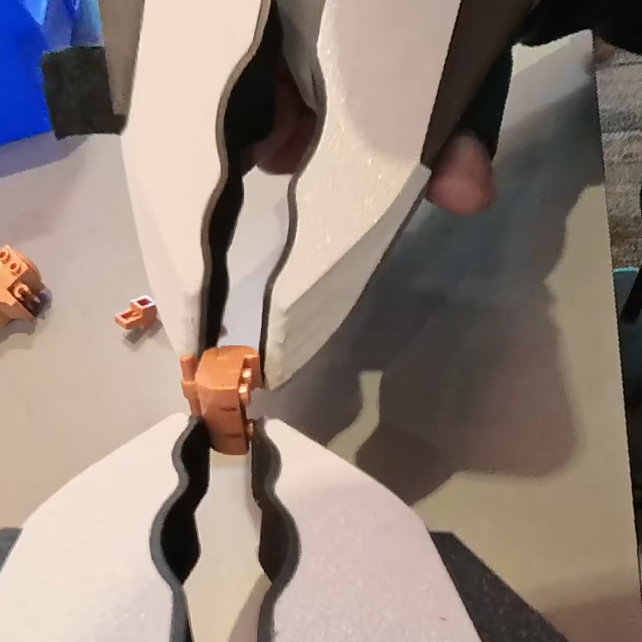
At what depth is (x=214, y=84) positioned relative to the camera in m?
0.145

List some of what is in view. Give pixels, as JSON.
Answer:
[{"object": "tiny brick", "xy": [140, 312]}]

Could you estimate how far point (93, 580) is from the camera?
0.243 ft

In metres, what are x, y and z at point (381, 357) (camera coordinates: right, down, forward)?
(0.019, 0.017, 0.223)

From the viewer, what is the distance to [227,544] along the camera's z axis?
0.584ft

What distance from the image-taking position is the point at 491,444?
0.636 feet

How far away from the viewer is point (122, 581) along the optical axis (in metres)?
0.074

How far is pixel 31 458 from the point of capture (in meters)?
0.209

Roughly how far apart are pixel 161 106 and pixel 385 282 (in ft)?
0.401

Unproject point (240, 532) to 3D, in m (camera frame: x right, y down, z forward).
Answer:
(-0.025, 0.068, 0.180)

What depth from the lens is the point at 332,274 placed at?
13.7cm

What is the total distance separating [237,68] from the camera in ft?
0.478
